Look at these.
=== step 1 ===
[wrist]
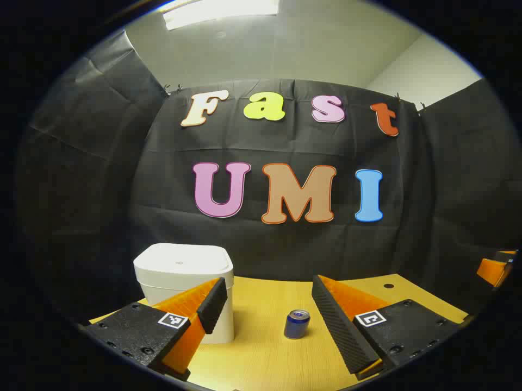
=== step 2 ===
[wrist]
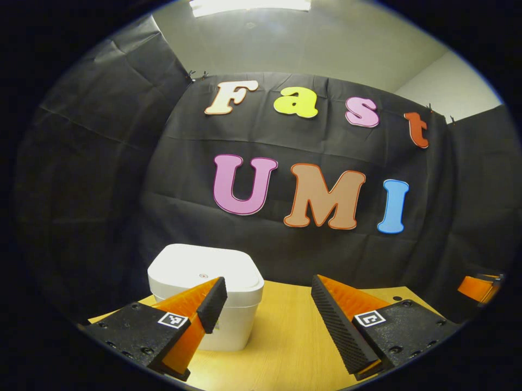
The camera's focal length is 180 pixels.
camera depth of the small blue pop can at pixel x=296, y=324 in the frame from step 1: 293 mm
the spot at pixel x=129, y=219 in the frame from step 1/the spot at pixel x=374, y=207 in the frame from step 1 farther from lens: the spot at pixel x=129, y=219 in the frame from step 1
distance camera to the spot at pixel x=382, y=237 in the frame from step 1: 659 mm
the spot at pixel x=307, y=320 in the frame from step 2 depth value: 418 mm
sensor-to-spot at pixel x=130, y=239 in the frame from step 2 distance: 721 mm
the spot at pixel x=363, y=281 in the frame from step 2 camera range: 635 mm
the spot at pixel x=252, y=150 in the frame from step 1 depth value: 795 mm
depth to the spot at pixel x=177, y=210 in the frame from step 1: 819 mm
